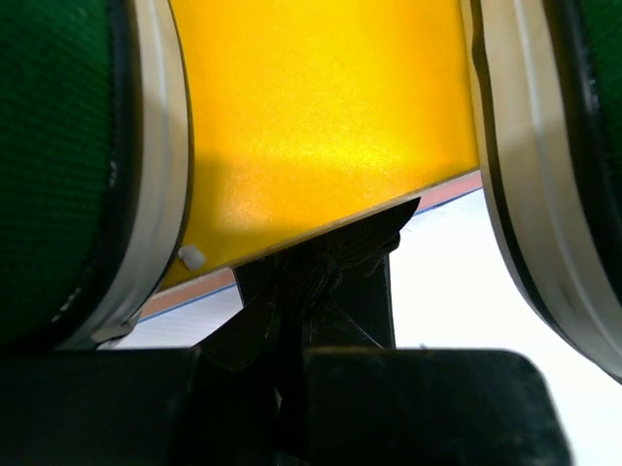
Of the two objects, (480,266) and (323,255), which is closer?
(323,255)

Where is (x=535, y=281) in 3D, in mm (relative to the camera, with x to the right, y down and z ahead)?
(38, 7, 64)

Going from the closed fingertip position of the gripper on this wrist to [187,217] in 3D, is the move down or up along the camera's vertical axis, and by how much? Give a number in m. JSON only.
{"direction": "up", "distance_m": 0.020}

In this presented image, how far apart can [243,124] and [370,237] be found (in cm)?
6.7

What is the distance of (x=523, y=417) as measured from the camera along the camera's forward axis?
0.101 feet

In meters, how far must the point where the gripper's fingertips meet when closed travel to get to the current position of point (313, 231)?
0.08

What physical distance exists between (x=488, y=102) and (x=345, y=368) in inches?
2.15

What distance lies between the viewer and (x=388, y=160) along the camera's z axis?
0.07 meters

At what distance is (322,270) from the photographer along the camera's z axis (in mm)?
126

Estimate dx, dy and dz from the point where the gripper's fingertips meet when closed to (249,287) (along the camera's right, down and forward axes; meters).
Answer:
(-0.021, 0.004, 0.008)

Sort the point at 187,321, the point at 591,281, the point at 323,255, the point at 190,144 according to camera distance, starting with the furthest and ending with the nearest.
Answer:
the point at 187,321, the point at 323,255, the point at 190,144, the point at 591,281

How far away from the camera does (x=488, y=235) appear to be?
0.35 metres

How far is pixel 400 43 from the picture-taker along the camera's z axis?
74 millimetres

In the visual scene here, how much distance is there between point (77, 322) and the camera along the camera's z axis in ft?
0.19

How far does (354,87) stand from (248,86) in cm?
2.1

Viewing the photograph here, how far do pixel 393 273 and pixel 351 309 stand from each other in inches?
8.00

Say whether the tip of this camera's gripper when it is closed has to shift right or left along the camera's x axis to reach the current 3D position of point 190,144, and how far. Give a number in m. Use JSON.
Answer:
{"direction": "left", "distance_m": 0.018}

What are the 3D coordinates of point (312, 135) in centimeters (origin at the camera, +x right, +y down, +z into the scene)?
(0.0, -2.0, 7.5)

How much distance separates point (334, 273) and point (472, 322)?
0.879ft

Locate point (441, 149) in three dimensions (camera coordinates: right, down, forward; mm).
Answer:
(25, -18, 75)

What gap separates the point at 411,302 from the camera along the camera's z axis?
344mm

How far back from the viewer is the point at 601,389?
0.35 m

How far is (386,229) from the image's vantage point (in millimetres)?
130

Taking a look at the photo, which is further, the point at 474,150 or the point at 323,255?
the point at 323,255

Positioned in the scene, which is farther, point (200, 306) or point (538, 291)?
point (200, 306)

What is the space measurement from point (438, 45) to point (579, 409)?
1.305 ft

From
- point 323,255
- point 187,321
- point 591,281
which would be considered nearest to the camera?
point 591,281
